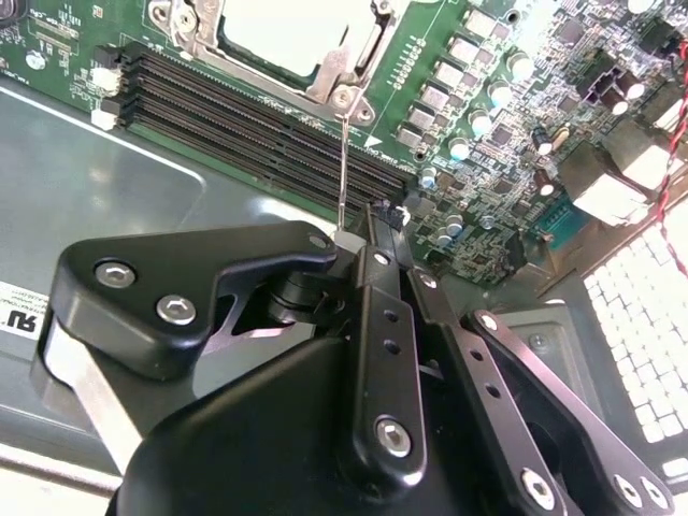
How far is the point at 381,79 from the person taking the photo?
17.8cm

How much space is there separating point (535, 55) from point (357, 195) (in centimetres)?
9.8

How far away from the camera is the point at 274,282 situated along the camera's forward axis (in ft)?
0.352

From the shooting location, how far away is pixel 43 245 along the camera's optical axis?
157 mm

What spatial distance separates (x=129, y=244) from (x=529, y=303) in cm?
19.3

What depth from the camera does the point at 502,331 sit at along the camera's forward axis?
0.381 feet

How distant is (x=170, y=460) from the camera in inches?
2.09

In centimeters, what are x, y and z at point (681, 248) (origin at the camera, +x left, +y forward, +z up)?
(-12.2, 15.2, 0.2)

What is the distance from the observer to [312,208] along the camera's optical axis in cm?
22.8

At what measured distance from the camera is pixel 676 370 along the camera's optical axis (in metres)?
0.137

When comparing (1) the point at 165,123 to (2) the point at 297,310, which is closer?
(2) the point at 297,310

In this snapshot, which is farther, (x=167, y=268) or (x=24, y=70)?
(x=24, y=70)

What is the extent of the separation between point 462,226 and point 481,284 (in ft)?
0.152

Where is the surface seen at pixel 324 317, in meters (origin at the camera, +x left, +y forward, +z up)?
(0.005, 0.111, -0.016)

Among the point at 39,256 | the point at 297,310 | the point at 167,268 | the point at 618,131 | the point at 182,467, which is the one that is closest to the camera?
the point at 182,467

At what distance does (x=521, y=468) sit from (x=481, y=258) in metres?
0.180

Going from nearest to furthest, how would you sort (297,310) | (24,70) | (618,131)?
1. (297,310)
2. (618,131)
3. (24,70)

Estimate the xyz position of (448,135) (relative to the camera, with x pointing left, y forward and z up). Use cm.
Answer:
(-4.8, 19.1, 5.4)

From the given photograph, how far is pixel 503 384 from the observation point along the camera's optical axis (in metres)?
0.087

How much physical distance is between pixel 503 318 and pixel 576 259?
45 millimetres

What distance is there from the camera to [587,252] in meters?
0.192

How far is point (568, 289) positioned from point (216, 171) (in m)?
0.182

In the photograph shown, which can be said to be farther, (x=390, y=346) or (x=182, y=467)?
(x=390, y=346)
